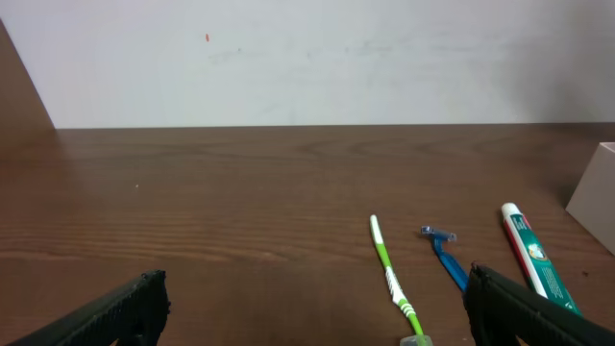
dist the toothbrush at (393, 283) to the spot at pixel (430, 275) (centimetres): 4.4
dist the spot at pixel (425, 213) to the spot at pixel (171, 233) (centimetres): 30.3
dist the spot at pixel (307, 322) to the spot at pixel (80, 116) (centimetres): 63.1
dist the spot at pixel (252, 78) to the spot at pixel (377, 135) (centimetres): 25.1
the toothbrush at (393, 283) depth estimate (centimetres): 28.3
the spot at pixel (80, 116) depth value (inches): 24.5
